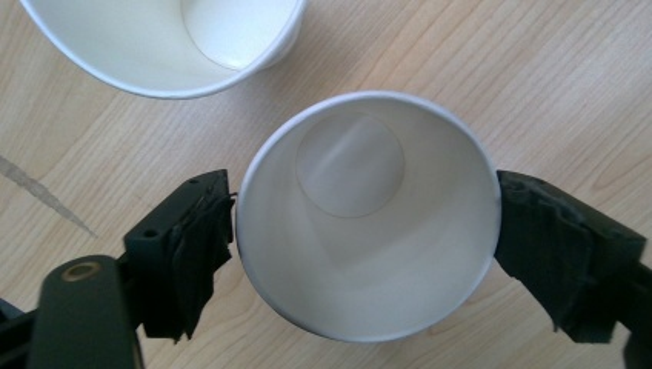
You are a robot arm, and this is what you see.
What's the depth of the spot at pixel (237, 257) in this frame (inches)?
7.1
The spot at pixel (568, 191) or the spot at pixel (131, 48), farther from camera?
spot at pixel (568, 191)
Depth reading at the spot at pixel (252, 137) (inches)?
6.5
Determine the additional camera distance of the spot at pixel (472, 342) over the spot at pixel (148, 49). Use inches.
3.3
The spot at pixel (578, 348) is how far from the camera (inches)?
7.7
